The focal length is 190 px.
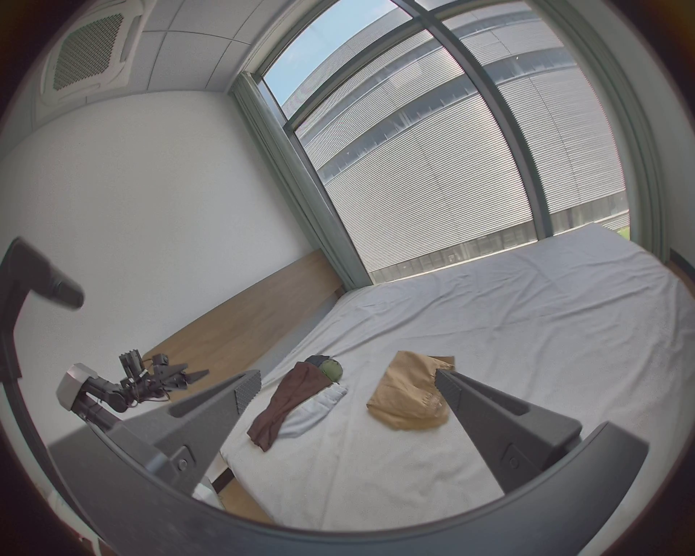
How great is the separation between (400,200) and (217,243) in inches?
50.84

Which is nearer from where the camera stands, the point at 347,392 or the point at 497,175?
the point at 347,392

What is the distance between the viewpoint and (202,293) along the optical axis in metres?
0.930

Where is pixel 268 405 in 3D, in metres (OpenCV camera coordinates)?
(-0.335, 0.547, 0.676)

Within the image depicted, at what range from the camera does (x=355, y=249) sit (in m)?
1.629

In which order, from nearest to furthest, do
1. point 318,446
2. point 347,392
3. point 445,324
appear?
point 318,446
point 347,392
point 445,324

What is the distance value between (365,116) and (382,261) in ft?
3.739

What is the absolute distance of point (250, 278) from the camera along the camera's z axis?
1.182m

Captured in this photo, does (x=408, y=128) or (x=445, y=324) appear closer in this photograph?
(x=445, y=324)

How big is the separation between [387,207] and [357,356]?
1.058 metres

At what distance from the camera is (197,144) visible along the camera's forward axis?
1027mm

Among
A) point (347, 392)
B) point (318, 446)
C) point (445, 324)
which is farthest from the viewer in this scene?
point (445, 324)

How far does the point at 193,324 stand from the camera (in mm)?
808

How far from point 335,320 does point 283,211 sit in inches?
40.85

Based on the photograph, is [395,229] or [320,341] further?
[395,229]

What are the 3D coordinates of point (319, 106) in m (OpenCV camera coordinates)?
(-0.231, -1.436, 1.217)

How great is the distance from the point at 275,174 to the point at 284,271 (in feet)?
3.057

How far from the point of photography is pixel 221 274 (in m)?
1.042

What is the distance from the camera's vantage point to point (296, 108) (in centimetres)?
131.0

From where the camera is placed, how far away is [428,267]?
1.354 m

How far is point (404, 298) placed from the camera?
1.089m

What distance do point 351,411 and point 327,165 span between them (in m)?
1.679

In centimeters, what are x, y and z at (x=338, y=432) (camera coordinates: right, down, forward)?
(-2.4, 47.4, 47.7)
